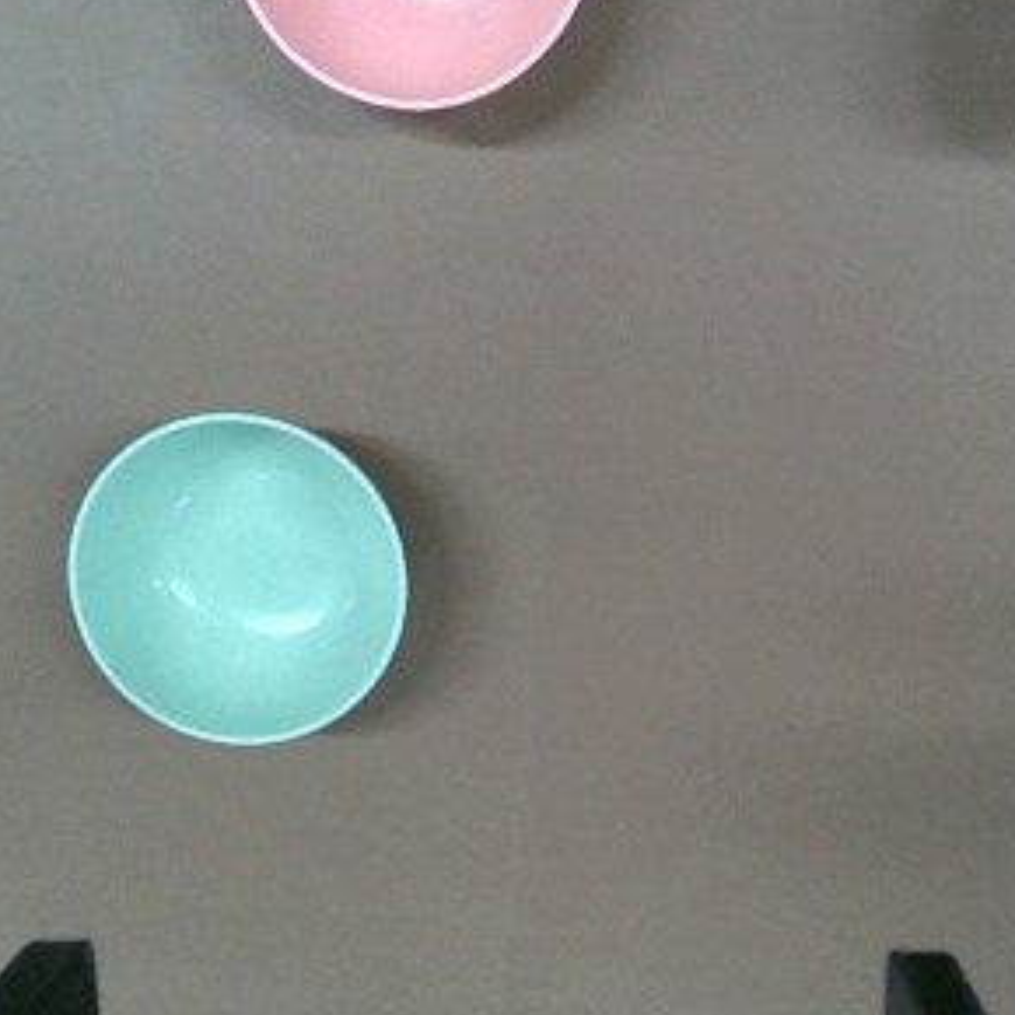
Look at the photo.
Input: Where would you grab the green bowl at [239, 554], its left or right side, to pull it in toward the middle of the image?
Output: right
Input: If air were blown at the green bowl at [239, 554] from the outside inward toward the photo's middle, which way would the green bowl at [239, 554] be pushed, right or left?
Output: right
